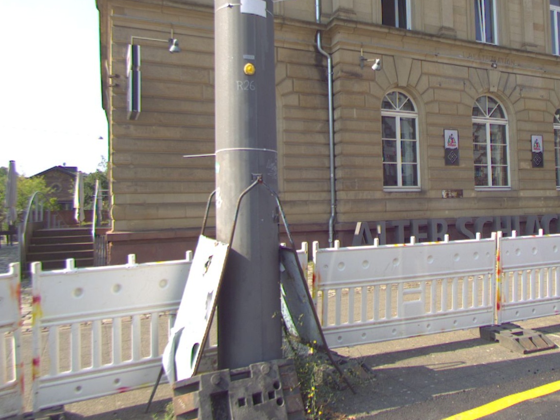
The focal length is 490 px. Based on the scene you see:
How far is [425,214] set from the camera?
512 inches

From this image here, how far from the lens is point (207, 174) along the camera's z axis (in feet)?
38.0

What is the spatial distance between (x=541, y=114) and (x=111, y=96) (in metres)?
12.4

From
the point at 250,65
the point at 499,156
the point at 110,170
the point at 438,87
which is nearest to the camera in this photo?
the point at 250,65

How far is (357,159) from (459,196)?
3.46 metres

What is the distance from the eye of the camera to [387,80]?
41.3ft

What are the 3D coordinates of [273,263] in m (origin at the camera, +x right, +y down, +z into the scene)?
(-0.13, 1.15, 11.23)

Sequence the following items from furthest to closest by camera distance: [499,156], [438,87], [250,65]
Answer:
1. [499,156]
2. [438,87]
3. [250,65]

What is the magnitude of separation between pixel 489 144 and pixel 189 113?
880 centimetres

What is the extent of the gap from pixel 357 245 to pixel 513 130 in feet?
22.3

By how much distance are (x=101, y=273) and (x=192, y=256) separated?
72.4 inches

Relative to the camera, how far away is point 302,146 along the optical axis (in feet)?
40.5

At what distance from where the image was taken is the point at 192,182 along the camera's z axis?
11487 mm

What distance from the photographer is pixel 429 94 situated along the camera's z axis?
13043mm

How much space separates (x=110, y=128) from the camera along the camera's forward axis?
36.5ft

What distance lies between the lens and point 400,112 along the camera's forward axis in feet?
42.9

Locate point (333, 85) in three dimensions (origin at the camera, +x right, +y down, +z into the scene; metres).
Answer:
(1.42, -3.13, 12.49)

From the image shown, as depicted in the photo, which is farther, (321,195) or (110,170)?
(321,195)

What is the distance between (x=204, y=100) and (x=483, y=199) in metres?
8.22

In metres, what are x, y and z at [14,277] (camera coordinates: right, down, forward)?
(-5.05, 1.24, 10.28)

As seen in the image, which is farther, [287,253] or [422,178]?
[422,178]

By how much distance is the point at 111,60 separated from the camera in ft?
35.6
